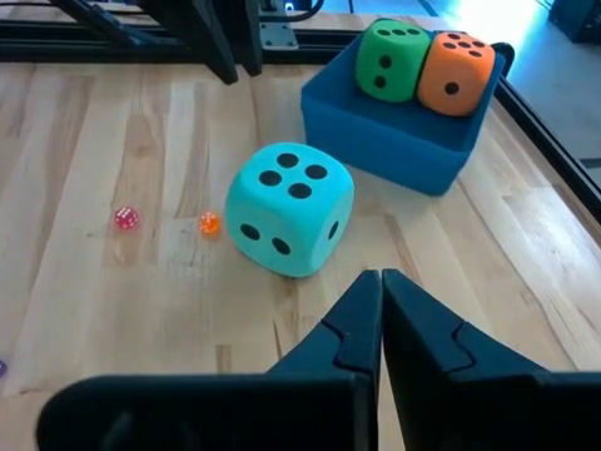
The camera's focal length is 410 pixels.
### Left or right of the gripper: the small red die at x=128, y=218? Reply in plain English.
With respect to the fingers, the small red die at x=128, y=218 is located on the left.

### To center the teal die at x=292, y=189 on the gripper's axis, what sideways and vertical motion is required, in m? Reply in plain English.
Aligning the claw with the teal die at x=292, y=189 in the end effector's frame takes 0.054 metres left and 0.027 metres down.

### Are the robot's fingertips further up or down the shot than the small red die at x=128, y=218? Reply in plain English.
The robot's fingertips are further down in the shot.

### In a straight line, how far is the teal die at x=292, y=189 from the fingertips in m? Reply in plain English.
Straight-line range from the fingertips to the teal die at x=292, y=189: 0.204 metres.

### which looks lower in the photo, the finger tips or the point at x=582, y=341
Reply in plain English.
The point at x=582, y=341 is lower in the photo.

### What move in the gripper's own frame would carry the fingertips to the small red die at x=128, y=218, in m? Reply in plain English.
In the gripper's own frame, the offset from the fingertips to the small red die at x=128, y=218 is 0.204 metres left, 0.065 metres down and 0.237 metres forward.

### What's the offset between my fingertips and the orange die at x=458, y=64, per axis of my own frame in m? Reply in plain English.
To land the fingertips on the orange die at x=458, y=64, translate the gripper 0.119 metres right, 0.063 metres up and 0.427 metres forward.

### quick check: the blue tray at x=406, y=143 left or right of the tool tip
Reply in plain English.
In the photo, the blue tray is found to the right of the gripper.

